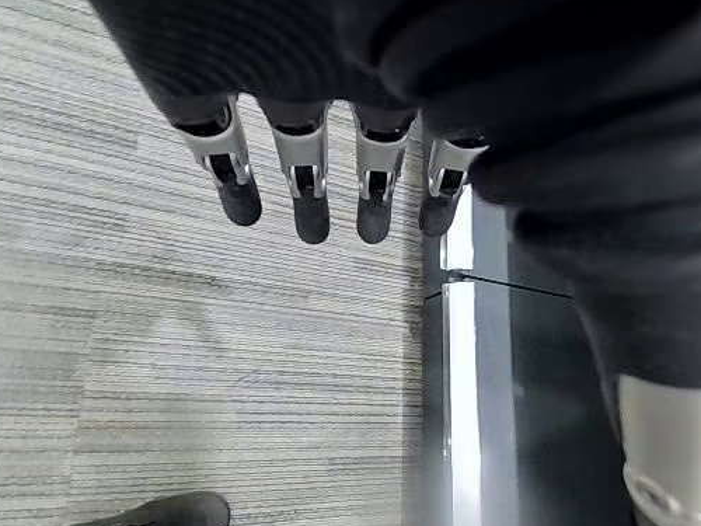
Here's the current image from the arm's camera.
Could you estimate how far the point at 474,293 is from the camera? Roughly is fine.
55 cm
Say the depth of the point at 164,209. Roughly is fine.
52 cm
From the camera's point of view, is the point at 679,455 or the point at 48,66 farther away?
the point at 48,66
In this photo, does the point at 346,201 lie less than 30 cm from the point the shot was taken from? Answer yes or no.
no
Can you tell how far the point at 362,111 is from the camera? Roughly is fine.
13 cm
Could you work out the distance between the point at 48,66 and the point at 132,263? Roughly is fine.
24 cm
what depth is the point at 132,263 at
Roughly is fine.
50 cm
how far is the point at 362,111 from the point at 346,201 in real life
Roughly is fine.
48 cm
